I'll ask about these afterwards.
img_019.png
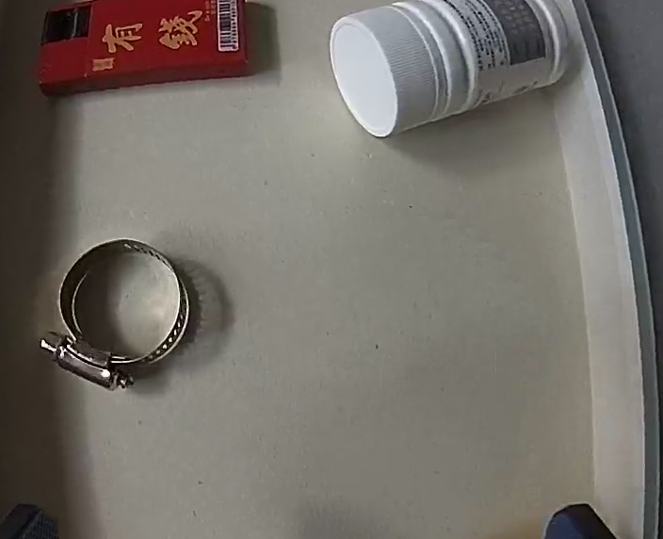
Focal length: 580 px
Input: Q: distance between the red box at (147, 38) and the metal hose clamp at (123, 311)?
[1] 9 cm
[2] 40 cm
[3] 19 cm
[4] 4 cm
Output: 1
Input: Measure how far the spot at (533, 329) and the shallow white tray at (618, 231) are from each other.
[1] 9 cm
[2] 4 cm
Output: 2
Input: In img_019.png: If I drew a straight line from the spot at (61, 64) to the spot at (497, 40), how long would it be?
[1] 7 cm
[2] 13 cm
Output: 2
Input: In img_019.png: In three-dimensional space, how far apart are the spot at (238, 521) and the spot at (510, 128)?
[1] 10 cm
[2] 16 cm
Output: 2
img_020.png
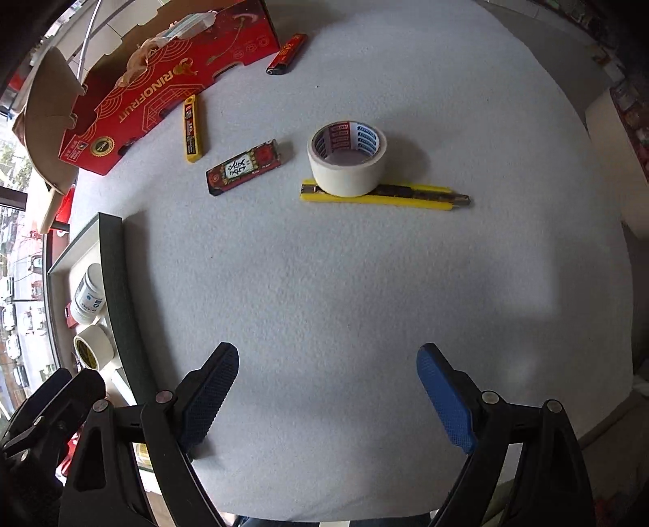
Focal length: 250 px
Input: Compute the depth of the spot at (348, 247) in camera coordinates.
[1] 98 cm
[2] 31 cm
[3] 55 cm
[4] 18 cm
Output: 4
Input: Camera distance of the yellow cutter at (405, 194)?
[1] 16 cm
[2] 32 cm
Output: 1
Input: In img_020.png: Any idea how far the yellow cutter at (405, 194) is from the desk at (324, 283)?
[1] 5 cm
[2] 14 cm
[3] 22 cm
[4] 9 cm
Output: 4
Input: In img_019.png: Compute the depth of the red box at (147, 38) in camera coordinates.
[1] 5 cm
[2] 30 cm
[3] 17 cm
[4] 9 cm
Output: 3
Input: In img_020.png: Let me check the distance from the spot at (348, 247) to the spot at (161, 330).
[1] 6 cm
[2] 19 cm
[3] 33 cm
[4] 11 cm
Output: 2
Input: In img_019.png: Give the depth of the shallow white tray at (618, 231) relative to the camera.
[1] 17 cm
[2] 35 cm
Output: 1
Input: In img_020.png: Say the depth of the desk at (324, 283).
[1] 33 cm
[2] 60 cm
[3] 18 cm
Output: 3
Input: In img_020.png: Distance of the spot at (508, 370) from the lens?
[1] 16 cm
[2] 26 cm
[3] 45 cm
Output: 1
